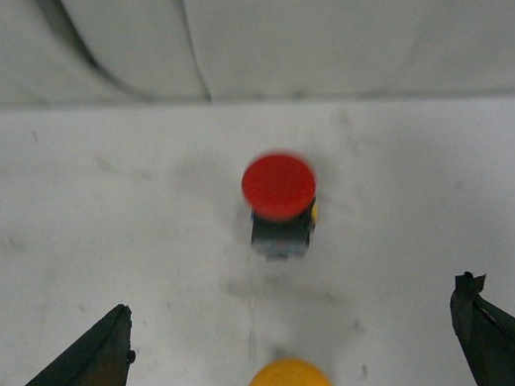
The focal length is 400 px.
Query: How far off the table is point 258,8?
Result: 100 mm
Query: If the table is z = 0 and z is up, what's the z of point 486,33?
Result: 69 mm
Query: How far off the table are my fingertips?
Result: 152 mm
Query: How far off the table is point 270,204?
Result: 76 mm
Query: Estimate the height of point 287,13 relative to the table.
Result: 94 mm
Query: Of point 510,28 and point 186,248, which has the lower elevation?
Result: Point 186,248
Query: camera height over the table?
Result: 253 mm
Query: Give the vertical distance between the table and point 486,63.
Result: 39 mm
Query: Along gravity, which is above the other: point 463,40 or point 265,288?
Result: Point 463,40
